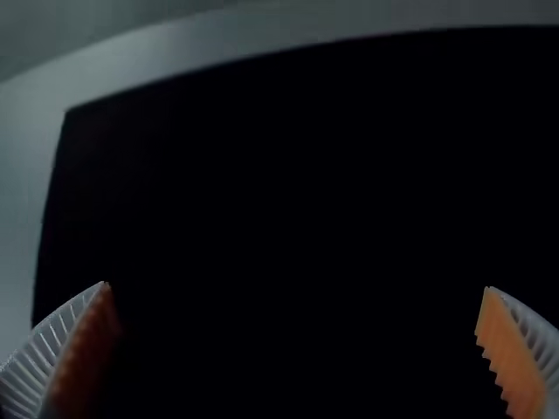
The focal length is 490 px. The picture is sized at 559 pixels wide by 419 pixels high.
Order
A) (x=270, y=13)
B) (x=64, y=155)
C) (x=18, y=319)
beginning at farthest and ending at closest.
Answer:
(x=270, y=13) → (x=64, y=155) → (x=18, y=319)

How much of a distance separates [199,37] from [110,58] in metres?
0.195

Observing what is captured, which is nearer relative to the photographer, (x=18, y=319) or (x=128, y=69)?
(x=18, y=319)

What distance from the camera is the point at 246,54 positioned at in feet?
2.578

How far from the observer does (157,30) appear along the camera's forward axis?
92.5cm

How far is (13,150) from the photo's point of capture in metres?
0.691

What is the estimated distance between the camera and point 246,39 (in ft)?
2.722

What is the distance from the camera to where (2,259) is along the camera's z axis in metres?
0.522

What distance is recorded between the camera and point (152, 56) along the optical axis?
0.835 metres

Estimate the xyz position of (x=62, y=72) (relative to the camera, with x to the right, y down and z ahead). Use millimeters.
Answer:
(-510, -311, 867)

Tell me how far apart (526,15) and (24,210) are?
1.028 meters

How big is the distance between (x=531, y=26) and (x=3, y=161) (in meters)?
1.048

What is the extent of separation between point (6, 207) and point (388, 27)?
28.52 inches

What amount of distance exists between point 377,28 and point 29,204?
663mm

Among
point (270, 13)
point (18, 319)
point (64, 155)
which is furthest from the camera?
point (270, 13)

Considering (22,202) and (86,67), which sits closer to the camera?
(22,202)

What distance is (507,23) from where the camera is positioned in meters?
0.824

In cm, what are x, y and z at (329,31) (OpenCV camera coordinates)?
(5.2, -33.8, 81.7)

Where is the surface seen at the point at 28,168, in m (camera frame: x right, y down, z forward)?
(-0.433, -0.080, 0.645)

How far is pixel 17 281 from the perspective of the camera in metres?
0.495

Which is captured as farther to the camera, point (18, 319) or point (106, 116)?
point (106, 116)

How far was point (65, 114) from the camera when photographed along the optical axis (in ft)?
2.408

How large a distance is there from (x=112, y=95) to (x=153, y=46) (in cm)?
18.1
